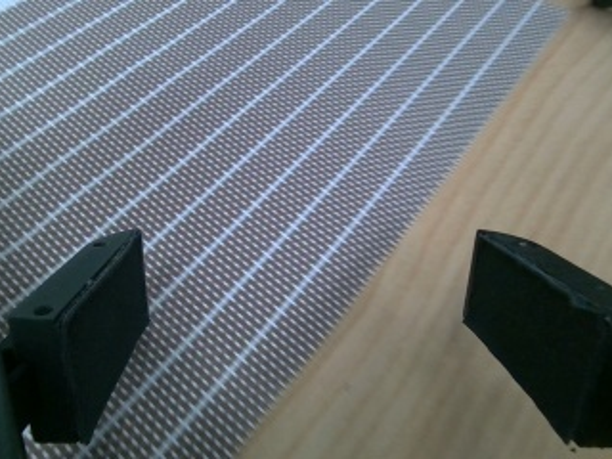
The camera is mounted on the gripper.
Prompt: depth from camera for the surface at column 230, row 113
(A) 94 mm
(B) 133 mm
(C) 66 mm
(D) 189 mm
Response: B

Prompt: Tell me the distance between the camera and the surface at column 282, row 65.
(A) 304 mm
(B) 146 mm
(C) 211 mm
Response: B

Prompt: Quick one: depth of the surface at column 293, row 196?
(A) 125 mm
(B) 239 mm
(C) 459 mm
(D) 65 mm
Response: A

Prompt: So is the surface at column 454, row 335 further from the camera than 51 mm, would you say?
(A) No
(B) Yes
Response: B

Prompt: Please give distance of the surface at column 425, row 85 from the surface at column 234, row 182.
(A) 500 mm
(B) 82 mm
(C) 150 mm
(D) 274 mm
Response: B

